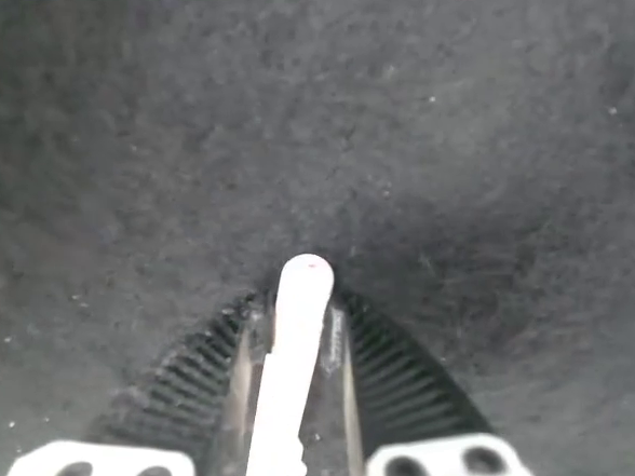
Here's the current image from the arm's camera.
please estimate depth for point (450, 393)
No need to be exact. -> Approx. 9 centimetres.
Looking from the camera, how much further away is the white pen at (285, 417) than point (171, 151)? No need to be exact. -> Approx. 3 centimetres.
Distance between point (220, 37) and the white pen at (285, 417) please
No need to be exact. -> Approx. 10 centimetres.
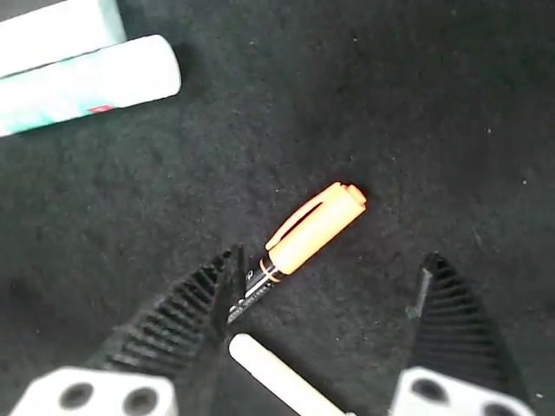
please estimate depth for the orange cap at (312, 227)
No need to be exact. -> Approx. 15 centimetres.
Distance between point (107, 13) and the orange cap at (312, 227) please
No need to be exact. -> Approx. 11 centimetres.
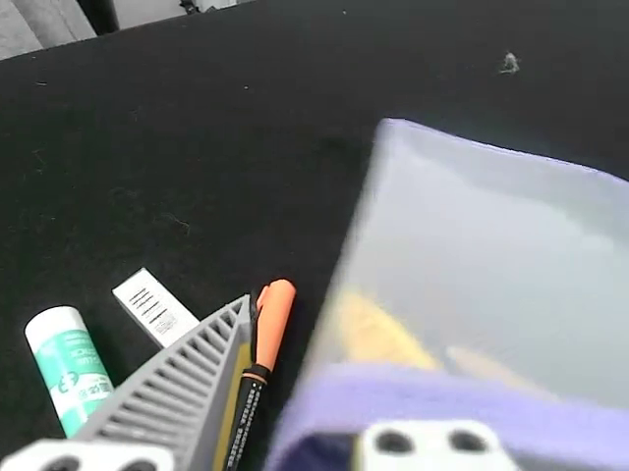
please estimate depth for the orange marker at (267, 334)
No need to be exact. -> Approx. 19 centimetres.
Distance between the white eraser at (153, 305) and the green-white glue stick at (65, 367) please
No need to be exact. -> Approx. 4 centimetres.
